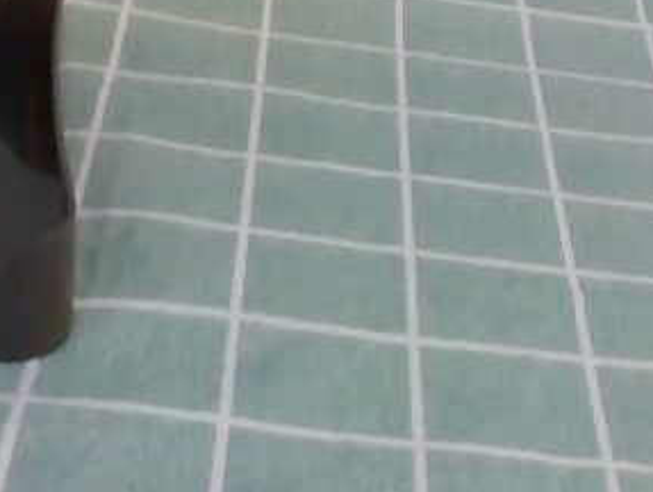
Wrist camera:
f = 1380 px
How far is the surface at column 615, row 224 away from the surface at column 410, row 281? Answer in centimetres. Roughly is fine.

approx 8 cm

Can you tell if the surface at column 615, row 224 is closer to the camera than the surface at column 246, row 427? Return a boolean.

False

How much distance lies between the surface at column 594, row 194 and the surface at column 246, row 427, point to point? Answer in centimetres. Roughly is fine.

It's about 16 cm.

